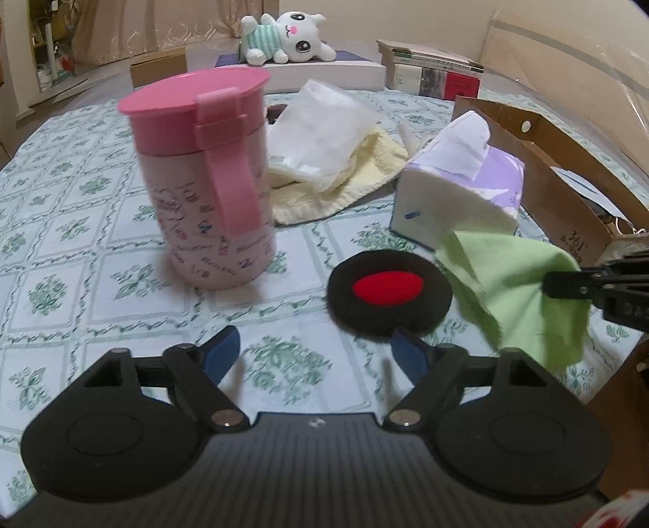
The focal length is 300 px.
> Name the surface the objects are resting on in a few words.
A table with a leaf-patterned tablecloth
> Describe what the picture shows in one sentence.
A black gripper points at a table holding a pink lidded cup, a black disc with a red center, cloths, a tissue pack, boxes and a white plush toy.
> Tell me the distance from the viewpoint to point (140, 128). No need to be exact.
Point (140, 128) sits about 128 mm away.
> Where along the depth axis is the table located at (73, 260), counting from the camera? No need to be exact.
Approximately 213 mm.
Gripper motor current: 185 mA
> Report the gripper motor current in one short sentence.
The gripper motor current is 185 mA.
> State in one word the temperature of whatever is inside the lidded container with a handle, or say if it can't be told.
Unknown
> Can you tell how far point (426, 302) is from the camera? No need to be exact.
It's roughly 193 mm from the lens.
